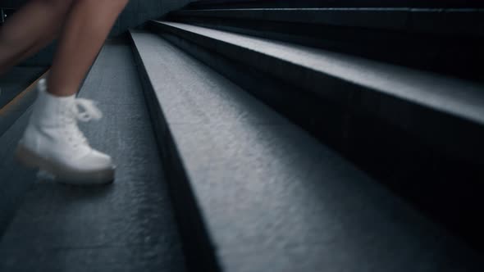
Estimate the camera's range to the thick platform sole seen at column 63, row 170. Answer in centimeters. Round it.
I'd estimate 155 cm.
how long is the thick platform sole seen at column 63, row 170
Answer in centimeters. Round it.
It's about 26 cm long.
